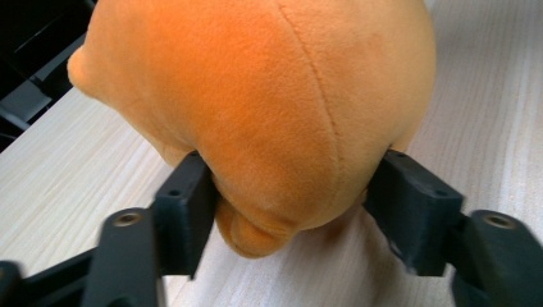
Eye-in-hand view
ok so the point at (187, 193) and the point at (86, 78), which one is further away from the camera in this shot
the point at (86, 78)
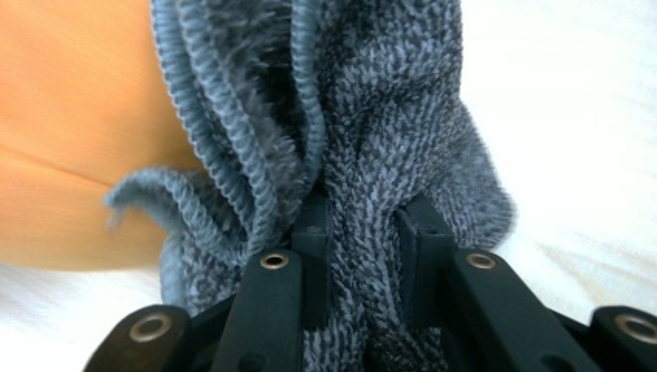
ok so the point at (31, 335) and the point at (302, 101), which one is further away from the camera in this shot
the point at (31, 335)
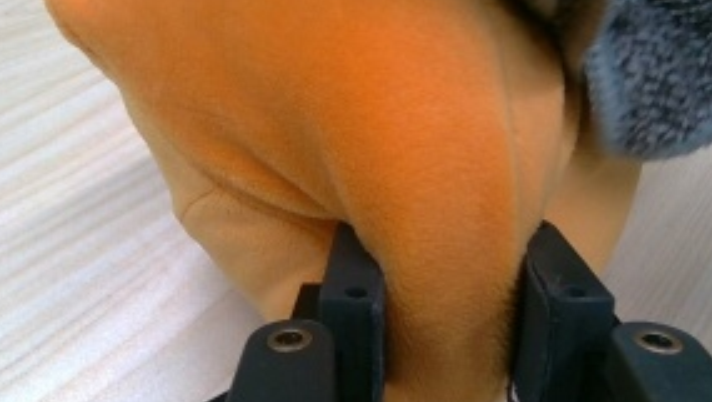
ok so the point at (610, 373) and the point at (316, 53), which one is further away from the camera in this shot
the point at (316, 53)
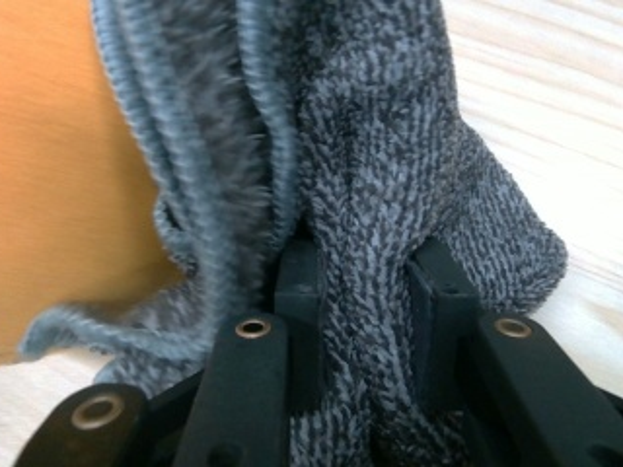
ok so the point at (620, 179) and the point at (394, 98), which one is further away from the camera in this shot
the point at (620, 179)
